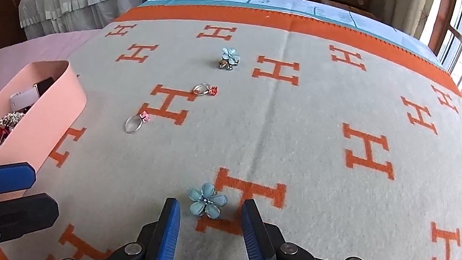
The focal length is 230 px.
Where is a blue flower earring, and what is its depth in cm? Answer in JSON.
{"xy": [206, 203], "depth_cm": 12.9}
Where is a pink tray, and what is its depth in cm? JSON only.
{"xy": [45, 123], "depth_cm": 16.1}
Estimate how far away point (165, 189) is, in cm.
14.4
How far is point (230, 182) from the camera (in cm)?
14.3
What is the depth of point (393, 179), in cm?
12.9
